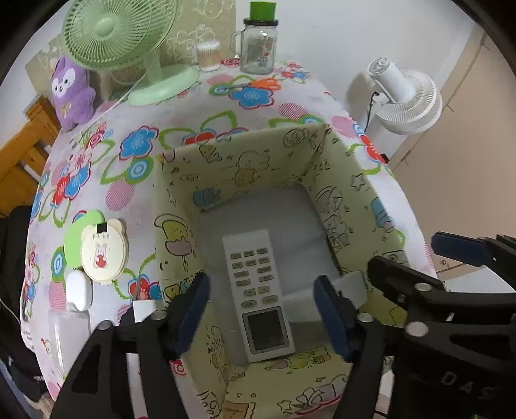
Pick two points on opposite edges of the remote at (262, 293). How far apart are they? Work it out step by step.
Real span ≈ 4.3 cm
Edge pixels: (233, 300), (281, 289)
Apparent span = √((281 − 233)² + (300 − 289)²) = 49 px
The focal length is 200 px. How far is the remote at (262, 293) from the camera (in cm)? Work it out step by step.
Depth = focal length × real span / apparent span = 200 × 4.3 / 49 = 17.6 cm
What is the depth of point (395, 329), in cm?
6.4
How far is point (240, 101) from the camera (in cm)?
30.8
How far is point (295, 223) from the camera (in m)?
0.214
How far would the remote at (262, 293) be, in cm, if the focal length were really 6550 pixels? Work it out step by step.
Depth = focal length × real span / apparent span = 6550 × 4.3 / 49 = 574.8 cm
